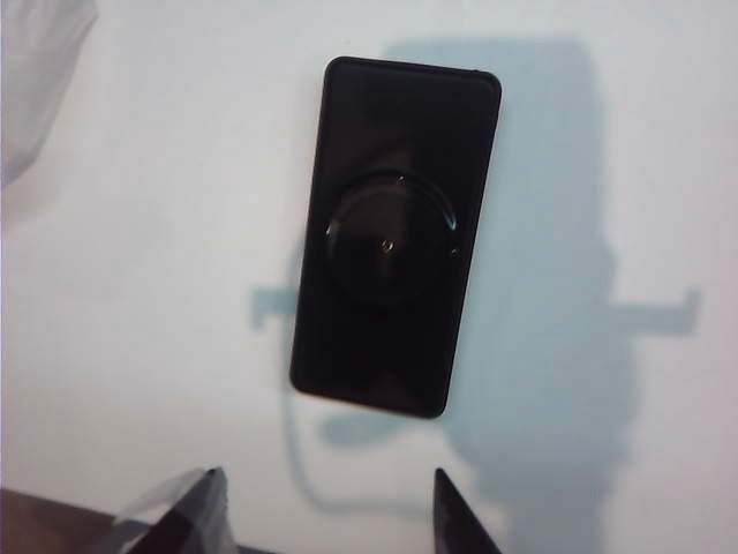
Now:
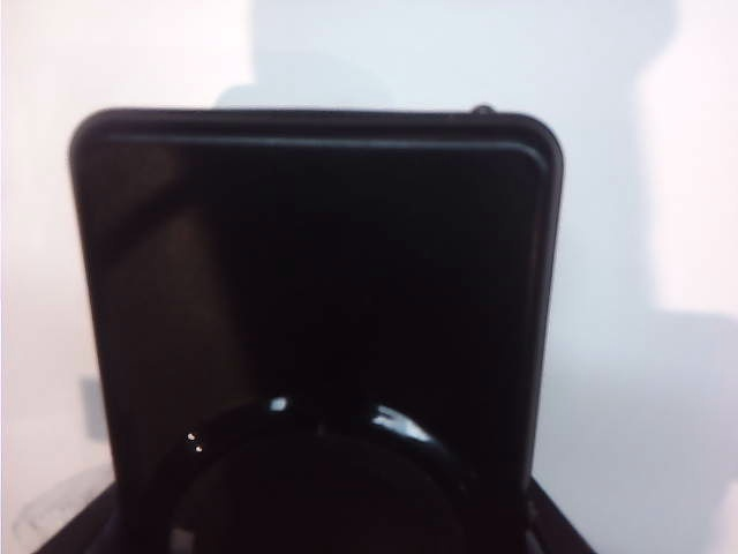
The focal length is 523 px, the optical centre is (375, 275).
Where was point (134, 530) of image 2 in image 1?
on the gripper
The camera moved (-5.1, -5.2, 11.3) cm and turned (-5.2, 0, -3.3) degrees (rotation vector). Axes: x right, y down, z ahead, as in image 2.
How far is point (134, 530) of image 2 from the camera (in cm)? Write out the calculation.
Match in image 1: it moves with the camera, so can't triangulate
Estimated depth ~ 8.2 cm
